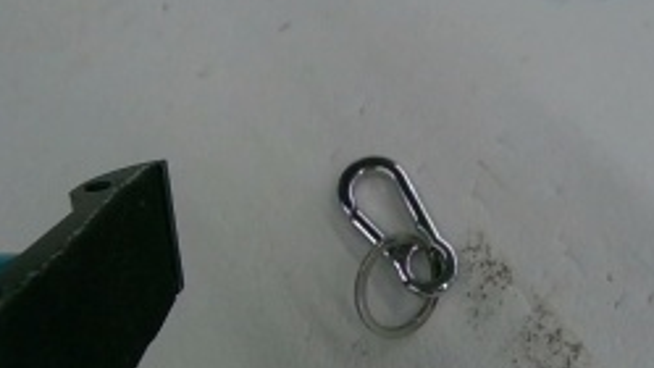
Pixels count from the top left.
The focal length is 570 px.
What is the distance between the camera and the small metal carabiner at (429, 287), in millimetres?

That's 170 millimetres.

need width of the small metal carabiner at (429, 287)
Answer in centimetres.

About 2.0 centimetres, judging by the image.

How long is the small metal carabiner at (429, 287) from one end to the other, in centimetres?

Looks like 4.8 centimetres.

